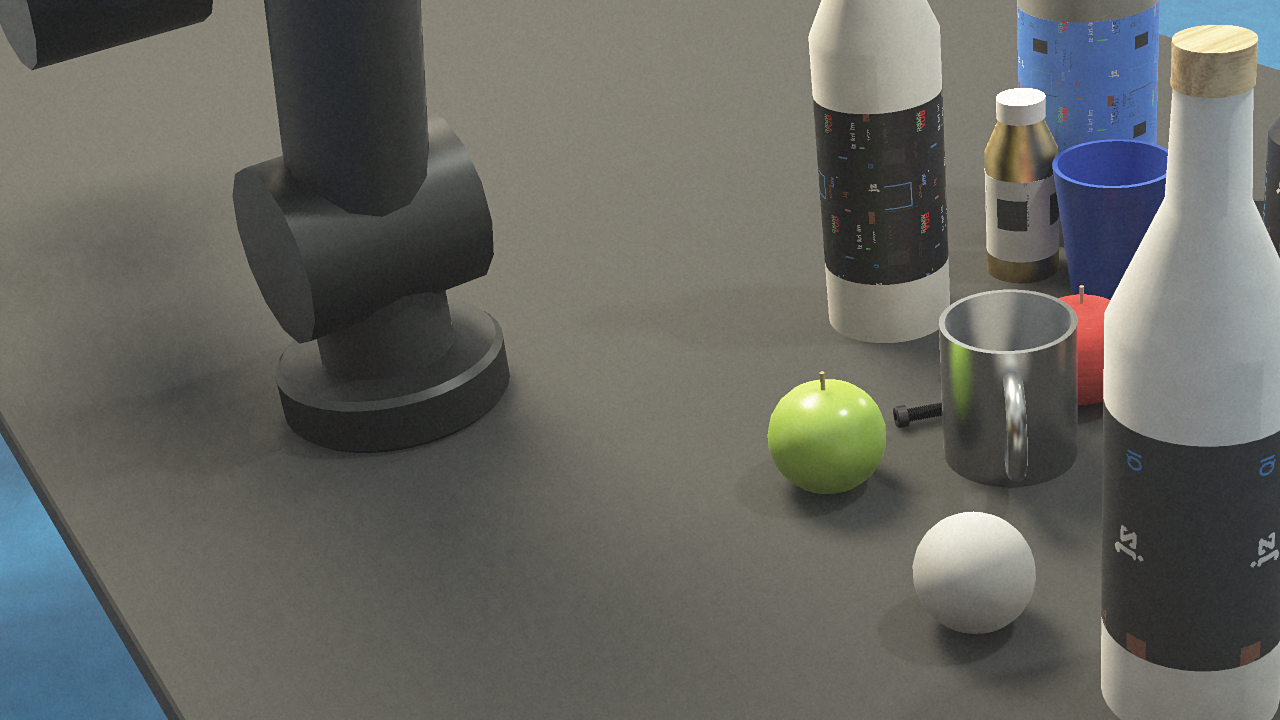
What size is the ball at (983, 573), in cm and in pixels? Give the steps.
Physical span ≈ 5.5 cm
Opposite edges: (913, 573), (1035, 573)
Span in the image = 1035 - 913 = 122 px
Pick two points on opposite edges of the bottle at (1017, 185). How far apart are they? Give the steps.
Physical span ≈ 4.2 cm
Opposite edges: (985, 185), (1054, 185)
Span in the image = 1054 - 985 = 69 px
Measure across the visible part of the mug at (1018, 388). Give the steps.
Physical span ≈ 6.9 cm
Opposite edges: (941, 388), (1076, 388)
Span in the image = 1076 - 941 = 135 px
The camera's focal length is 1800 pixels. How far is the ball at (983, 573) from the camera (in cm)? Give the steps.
Distance = focal length × physical span / span in the image = 1800 × 5.5 / 122 = 81.1 cm
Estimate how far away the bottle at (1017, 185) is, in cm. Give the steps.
Distance = focal length × physical span / span in the image = 1800 × 4.2 / 69 = 109.6 cm
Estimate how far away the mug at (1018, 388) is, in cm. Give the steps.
Distance = focal length × physical span / span in the image = 1800 × 6.9 / 135 = 92.0 cm
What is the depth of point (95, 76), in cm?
175.0
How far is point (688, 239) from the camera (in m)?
1.267
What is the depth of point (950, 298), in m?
1.145
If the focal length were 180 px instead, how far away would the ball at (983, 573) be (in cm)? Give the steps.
Distance = focal length × physical span / span in the image = 180 × 5.5 / 122 = 8.1 cm
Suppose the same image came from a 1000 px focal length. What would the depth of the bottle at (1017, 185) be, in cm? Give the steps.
Distance = focal length × physical span / span in the image = 1000 × 4.2 / 69 = 60.9 cm
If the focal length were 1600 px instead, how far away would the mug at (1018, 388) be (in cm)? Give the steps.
Distance = focal length × physical span / span in the image = 1600 × 6.9 / 135 = 81.8 cm
